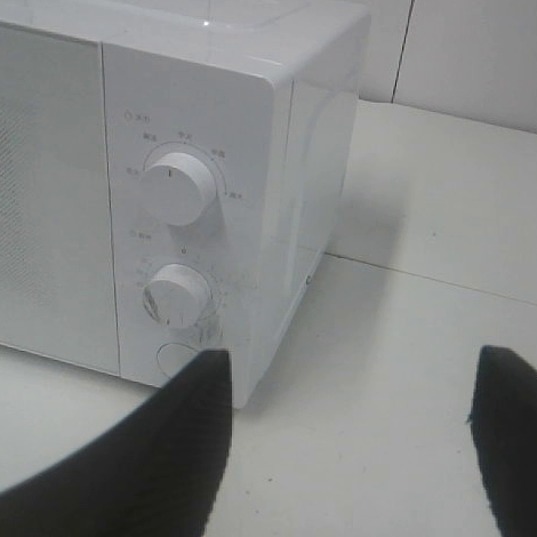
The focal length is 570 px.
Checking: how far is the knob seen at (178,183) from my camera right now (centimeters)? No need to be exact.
30
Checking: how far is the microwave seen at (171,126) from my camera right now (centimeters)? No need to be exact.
30
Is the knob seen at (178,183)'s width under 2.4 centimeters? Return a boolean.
False
